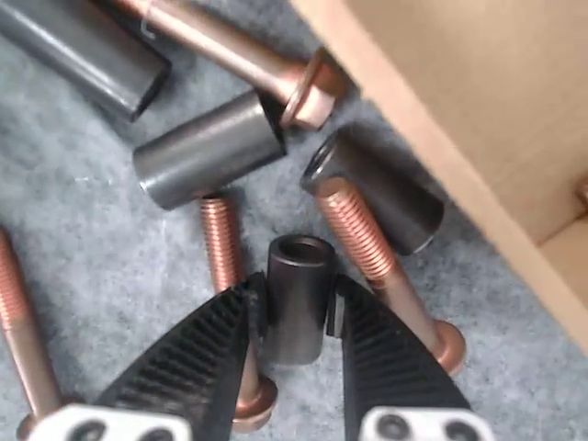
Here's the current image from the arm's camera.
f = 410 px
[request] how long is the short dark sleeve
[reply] ~36 mm
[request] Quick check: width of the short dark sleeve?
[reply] ~16 mm
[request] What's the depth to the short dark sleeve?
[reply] ~107 mm
